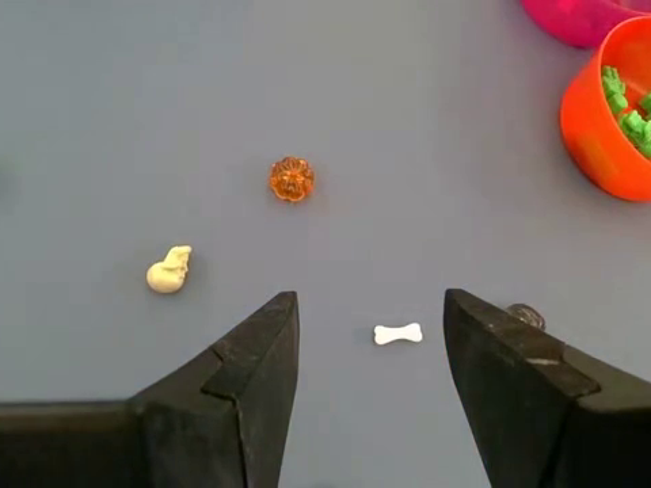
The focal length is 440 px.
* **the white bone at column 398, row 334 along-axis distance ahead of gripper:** 9.6 cm.
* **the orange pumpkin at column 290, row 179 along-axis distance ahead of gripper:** 12.9 cm.
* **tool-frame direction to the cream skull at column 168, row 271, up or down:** Down.
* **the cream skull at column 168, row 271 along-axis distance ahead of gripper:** 8.5 cm.
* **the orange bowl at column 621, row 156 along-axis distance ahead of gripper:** 15.5 cm.
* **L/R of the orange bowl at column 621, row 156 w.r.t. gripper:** Right.
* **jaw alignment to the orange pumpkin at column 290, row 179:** Left: 3.0 cm, then up: 0.6 cm.
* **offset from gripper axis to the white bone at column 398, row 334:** Right: 2.5 cm, then down: 6.6 cm.
